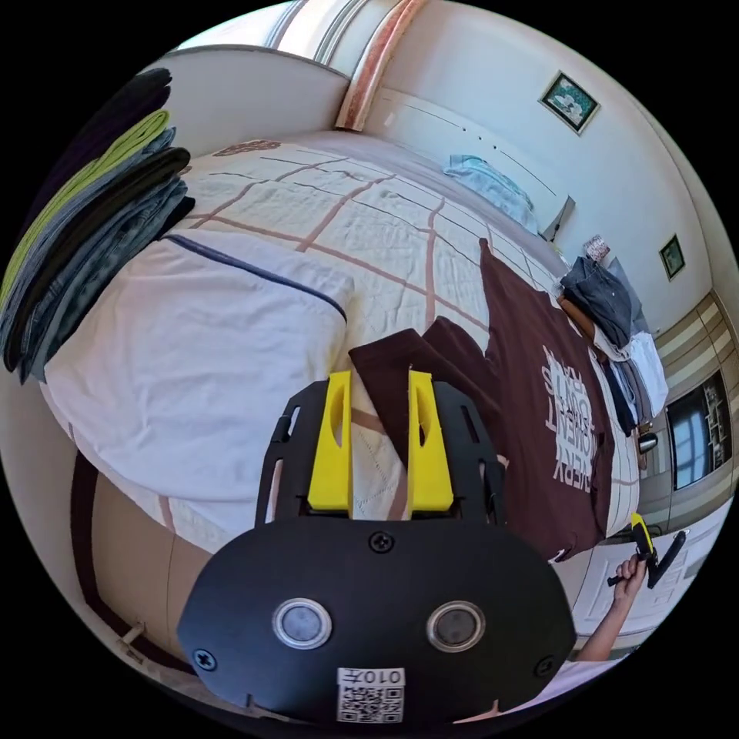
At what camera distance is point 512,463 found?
192 millimetres

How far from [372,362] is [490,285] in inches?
12.46

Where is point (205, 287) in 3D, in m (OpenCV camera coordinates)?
(-0.133, -0.072, 0.135)

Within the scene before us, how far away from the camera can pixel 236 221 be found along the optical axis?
23.4cm

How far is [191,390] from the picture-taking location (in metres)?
0.12

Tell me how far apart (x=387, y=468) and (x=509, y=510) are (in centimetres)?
15.1

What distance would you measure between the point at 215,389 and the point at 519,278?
65.0 cm

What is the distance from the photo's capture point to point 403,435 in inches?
6.62

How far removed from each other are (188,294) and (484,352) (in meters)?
0.32

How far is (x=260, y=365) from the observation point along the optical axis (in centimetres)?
13.5

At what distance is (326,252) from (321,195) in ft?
0.63

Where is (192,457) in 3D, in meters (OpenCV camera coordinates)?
(-0.117, 0.053, 0.106)

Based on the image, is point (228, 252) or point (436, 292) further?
point (436, 292)

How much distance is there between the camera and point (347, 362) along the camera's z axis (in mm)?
185

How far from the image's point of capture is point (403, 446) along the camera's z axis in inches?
6.57

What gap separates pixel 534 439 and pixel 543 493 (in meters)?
0.07

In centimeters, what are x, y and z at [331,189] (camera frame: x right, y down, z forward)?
(-8.1, -38.1, 33.7)

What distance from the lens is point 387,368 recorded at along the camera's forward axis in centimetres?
17.8

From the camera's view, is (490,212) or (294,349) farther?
(490,212)

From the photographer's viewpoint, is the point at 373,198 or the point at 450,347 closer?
the point at 450,347

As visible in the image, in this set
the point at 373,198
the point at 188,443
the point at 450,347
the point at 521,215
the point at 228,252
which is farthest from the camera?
the point at 521,215

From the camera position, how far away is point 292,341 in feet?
0.47

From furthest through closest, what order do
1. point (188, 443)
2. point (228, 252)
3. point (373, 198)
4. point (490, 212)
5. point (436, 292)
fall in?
point (490, 212)
point (373, 198)
point (436, 292)
point (228, 252)
point (188, 443)
